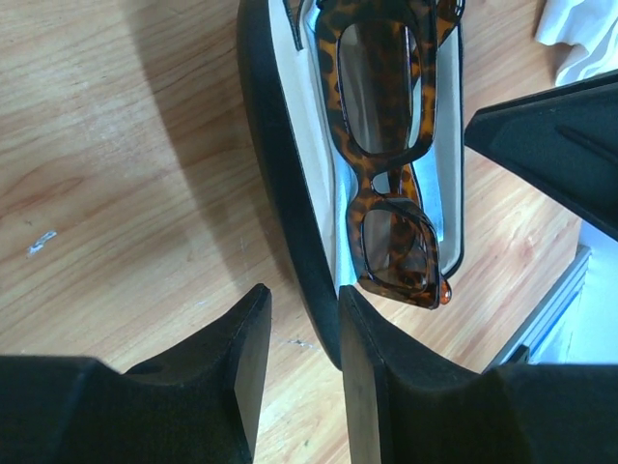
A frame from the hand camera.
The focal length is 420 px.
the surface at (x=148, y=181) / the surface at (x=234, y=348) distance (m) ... 0.08
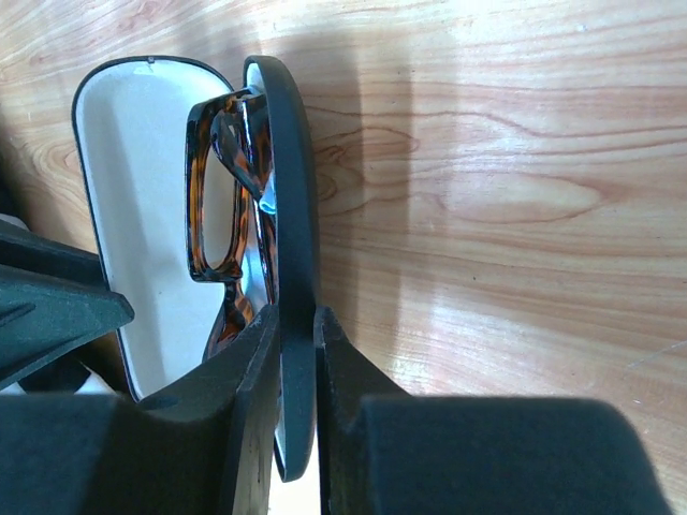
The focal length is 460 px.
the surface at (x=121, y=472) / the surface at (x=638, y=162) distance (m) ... 0.12
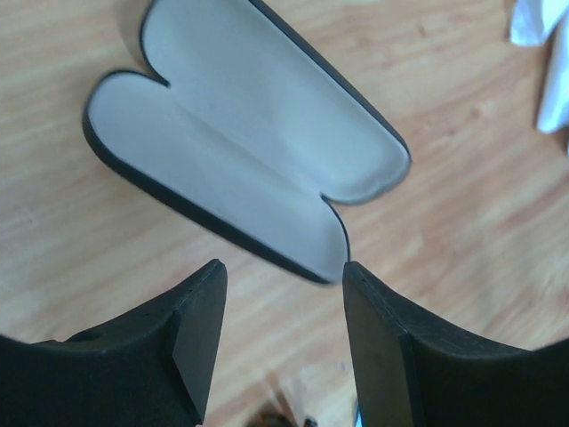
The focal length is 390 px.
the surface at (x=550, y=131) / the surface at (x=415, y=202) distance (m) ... 0.17
